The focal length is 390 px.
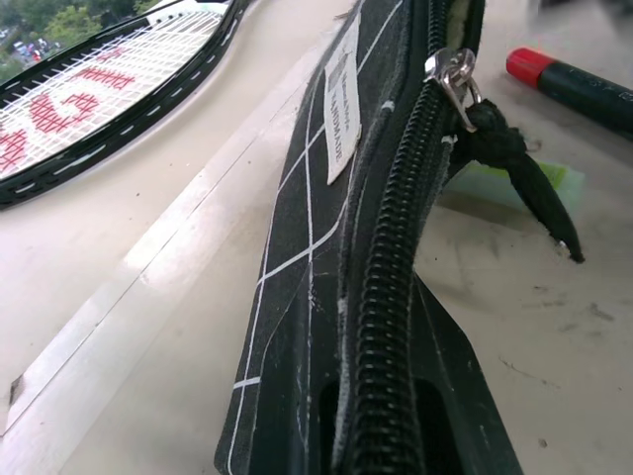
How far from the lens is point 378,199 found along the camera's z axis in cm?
6.4

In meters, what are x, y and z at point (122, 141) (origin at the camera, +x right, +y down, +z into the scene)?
(-0.139, -0.070, 0.275)

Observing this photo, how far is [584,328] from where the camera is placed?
12.7cm

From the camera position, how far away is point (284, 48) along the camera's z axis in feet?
1.057

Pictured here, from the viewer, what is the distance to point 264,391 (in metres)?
0.065

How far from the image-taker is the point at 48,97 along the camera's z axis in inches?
13.93

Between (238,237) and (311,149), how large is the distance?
74 millimetres

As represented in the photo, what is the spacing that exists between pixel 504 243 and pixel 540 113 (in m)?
0.089

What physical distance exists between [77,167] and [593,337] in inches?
11.85

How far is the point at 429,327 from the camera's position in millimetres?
67

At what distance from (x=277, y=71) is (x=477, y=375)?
0.286 meters

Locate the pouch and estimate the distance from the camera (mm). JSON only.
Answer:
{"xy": [316, 198], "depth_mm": 114}

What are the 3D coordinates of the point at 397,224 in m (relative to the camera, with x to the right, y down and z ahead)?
(0.013, -0.002, 0.061)

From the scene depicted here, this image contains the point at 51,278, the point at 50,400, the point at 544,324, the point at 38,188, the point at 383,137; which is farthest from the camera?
the point at 38,188

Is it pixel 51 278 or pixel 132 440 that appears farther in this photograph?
pixel 51 278

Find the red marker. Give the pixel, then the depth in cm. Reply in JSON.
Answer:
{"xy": [564, 81], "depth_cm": 18.7}

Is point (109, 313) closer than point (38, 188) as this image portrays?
Yes

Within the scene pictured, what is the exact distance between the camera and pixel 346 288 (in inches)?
2.45

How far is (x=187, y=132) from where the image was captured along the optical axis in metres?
0.275
